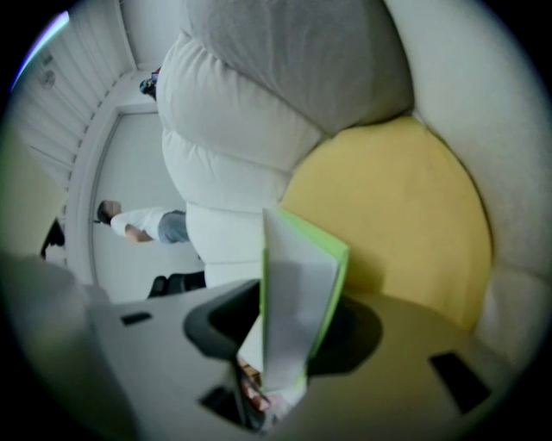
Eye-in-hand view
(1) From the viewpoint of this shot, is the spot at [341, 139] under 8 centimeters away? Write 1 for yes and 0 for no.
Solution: 0
